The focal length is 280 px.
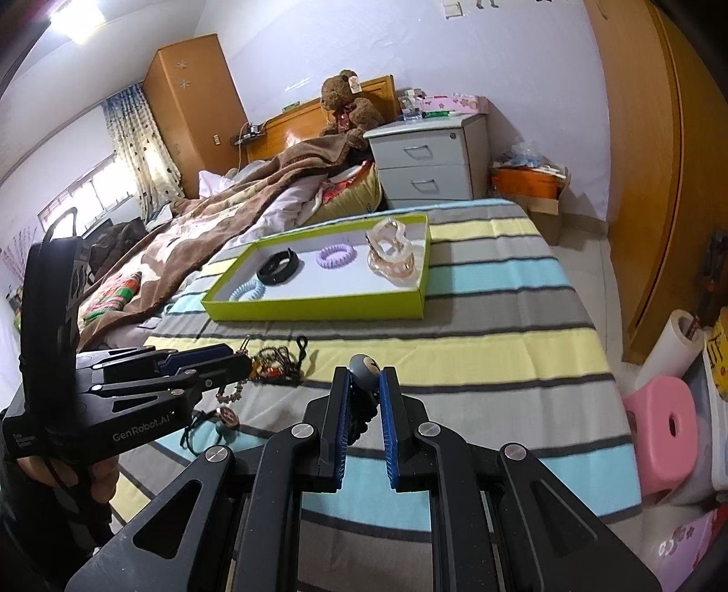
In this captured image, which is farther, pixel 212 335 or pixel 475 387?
pixel 212 335

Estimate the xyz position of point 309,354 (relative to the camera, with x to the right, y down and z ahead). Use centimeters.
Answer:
(-4.8, 4.4, 25.1)

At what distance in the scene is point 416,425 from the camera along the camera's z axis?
0.08 meters

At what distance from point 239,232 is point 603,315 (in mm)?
1251

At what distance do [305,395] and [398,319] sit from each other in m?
0.11

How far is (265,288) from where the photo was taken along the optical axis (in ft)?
1.18

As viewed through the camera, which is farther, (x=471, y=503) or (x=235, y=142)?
(x=235, y=142)

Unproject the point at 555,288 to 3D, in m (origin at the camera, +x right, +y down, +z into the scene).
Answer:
(0.186, -0.016, 0.222)

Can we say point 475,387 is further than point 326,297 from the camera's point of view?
No

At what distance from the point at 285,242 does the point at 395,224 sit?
0.599 feet

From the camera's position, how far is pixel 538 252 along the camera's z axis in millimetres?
268

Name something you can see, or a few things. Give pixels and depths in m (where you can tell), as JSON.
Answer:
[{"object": "wooden headboard", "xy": [291, 123], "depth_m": 1.594}, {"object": "patterned curtain", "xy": [136, 150]}, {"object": "rumpled brown blanket", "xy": [236, 205]}, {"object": "brown teddy bear", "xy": [347, 103], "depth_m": 1.062}, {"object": "bright window", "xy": [86, 201]}, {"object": "tall wooden wardrobe", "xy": [193, 109], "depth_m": 1.512}]

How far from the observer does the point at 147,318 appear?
1.856 ft

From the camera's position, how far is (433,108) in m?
0.99

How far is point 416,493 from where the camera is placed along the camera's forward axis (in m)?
0.14

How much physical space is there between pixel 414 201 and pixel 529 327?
98.2cm

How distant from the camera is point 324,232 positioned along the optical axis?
0.39 meters

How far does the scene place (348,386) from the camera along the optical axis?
0.337ft
